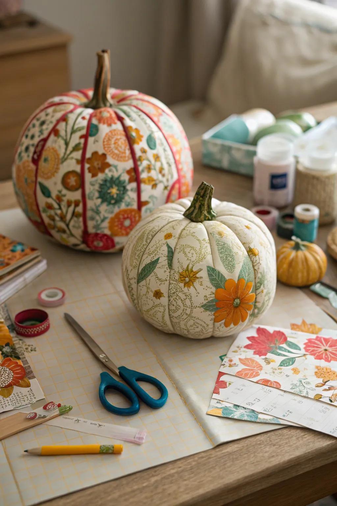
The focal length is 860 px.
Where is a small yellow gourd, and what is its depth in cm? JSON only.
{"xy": [300, 263], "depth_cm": 127.8}
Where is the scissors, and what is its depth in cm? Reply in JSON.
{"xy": [124, 375], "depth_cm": 110.3}
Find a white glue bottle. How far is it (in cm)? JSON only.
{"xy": [274, 171], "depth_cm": 146.3}
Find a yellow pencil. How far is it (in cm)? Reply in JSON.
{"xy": [76, 449], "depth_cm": 101.7}
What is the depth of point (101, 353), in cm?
114.6
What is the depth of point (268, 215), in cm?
143.3
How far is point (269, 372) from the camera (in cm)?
111.5
